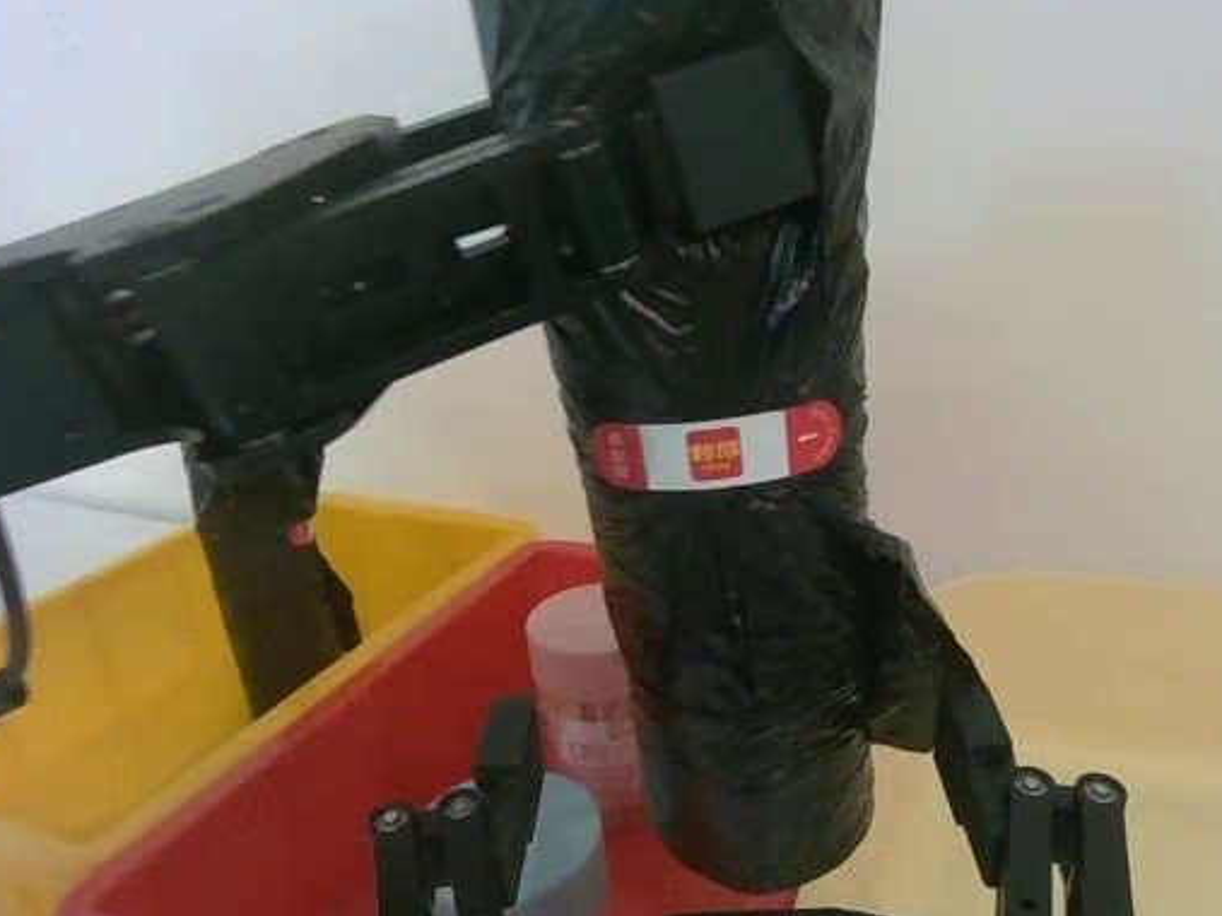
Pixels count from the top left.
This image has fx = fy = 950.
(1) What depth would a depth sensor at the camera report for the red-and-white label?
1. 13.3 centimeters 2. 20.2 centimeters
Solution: 1.
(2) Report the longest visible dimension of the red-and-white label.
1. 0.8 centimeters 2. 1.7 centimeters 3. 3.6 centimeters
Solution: 3.
